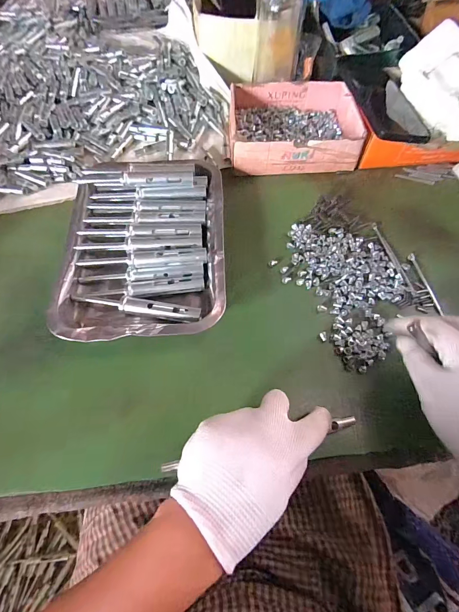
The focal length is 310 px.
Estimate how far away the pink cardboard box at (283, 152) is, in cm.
44.7
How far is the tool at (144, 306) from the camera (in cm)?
33.6
